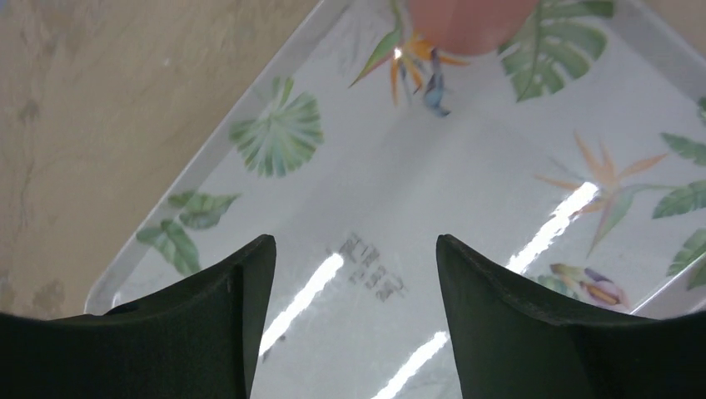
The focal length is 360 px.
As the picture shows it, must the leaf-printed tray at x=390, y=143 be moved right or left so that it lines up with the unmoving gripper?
Left

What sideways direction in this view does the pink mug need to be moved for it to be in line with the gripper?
Left

